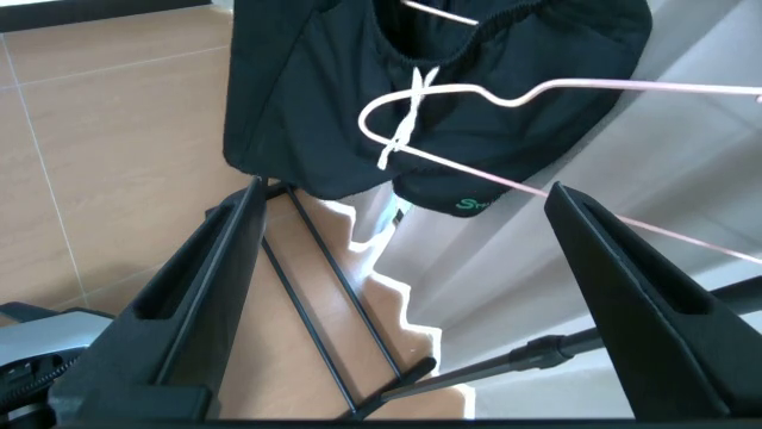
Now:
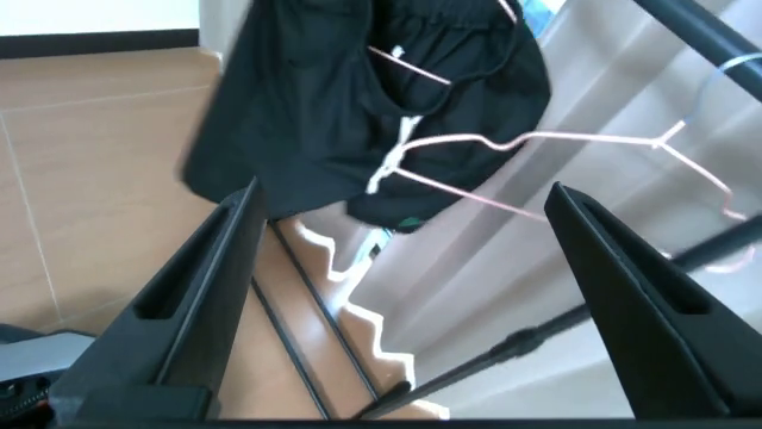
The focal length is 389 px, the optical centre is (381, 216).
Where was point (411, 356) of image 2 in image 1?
[438, 331]
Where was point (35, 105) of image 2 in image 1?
[51, 77]
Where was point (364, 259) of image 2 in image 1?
[387, 226]
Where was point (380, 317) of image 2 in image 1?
[407, 287]
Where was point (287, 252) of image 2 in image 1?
[306, 222]
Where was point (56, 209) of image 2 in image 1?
[76, 183]
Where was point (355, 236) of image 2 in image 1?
[376, 205]
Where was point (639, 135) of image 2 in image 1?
[721, 77]
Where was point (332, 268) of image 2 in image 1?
[353, 239]
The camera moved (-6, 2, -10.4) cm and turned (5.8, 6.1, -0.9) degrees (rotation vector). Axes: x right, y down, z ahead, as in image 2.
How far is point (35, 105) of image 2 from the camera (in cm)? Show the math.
Match in image 1: (51, 77)
Lens distortion: too large to triangulate
Depth by eye: about 139.4 cm
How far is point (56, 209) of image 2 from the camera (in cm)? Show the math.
Match in image 1: (76, 183)
Lens distortion: small
With the camera's turn undone = (76, 183) rotated by (-5.8, -6.1, 0.9) degrees = (5, 216)
Disparity in x = 5 - 56 = -51 px
Pixels from centre = 5 - 381 = -376 px
Depth = (focal length * move right - pixels from centre * move ahead) / disparity = (389 * (-6) - (-376) * (-10.4)) / (-51) = (-2334 - 3910.4) / (-51) = -6244.4 / (-51) = 122.4 cm
